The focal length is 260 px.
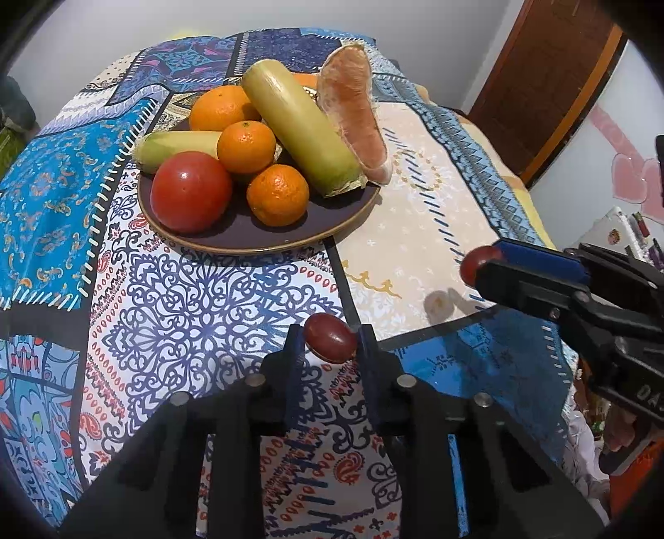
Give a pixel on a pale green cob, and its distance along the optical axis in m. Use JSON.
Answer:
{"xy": [299, 124], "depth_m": 0.140}

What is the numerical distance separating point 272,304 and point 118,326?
0.322 ft

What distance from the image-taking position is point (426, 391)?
0.230 feet

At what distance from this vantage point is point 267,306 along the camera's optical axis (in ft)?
0.436

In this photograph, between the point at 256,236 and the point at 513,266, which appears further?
the point at 256,236

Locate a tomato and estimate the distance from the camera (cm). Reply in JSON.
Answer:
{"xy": [191, 191], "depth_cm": 11.4}

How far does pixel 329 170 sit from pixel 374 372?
117 millimetres

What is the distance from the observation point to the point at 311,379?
4.57 inches

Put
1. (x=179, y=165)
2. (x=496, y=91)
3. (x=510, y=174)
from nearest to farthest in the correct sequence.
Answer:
(x=179, y=165) → (x=510, y=174) → (x=496, y=91)

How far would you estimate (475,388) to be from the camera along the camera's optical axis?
0.417 feet

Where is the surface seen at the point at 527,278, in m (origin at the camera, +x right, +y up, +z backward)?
(0.077, -0.005, -0.079)

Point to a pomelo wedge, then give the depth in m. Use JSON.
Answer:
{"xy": [356, 108], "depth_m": 0.150}

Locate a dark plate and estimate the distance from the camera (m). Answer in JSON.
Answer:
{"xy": [248, 245], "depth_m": 0.137}

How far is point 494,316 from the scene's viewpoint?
0.162 m

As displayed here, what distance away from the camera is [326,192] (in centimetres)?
15.6

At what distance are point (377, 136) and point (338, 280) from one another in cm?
10.1

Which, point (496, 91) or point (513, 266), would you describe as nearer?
point (513, 266)

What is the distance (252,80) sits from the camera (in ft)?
0.420

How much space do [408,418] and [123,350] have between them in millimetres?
145

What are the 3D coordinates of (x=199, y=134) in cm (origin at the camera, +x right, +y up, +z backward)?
(-9.2, 9.1, -14.1)

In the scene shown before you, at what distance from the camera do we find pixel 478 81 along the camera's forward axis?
54.92 inches

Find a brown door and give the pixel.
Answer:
[552, 74]
